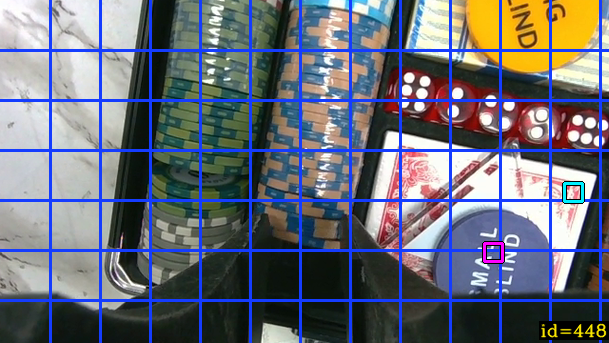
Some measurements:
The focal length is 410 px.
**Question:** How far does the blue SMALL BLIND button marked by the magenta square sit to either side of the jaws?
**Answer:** Right 7.4 centimetres.

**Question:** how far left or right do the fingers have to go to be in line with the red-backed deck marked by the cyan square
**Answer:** Right 11.1 centimetres.

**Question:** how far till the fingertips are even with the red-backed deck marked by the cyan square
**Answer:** 2.2 centimetres.

